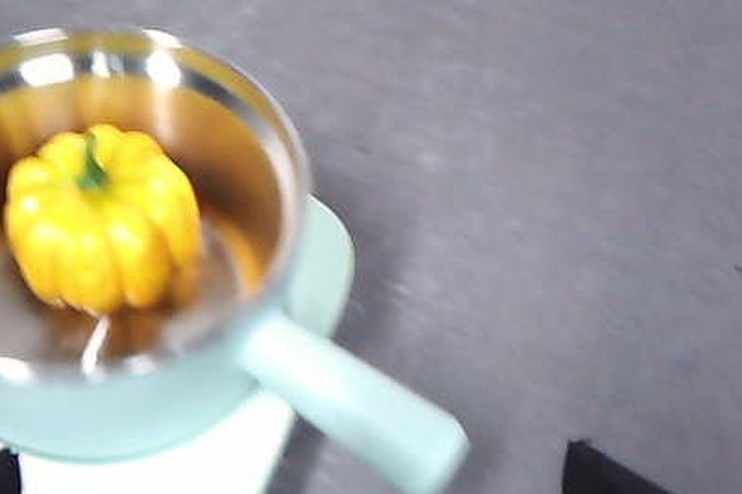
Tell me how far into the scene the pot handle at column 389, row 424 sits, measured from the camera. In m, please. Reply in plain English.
Depth: 0.28 m.

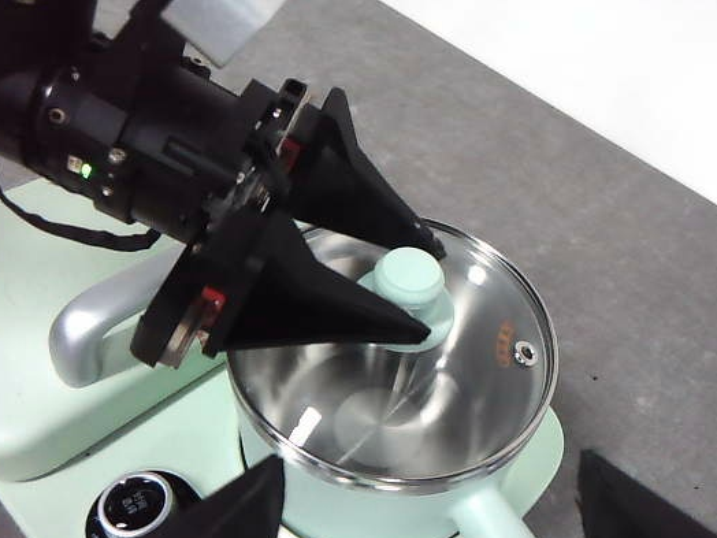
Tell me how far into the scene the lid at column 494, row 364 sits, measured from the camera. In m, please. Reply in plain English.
Depth: 0.31 m.

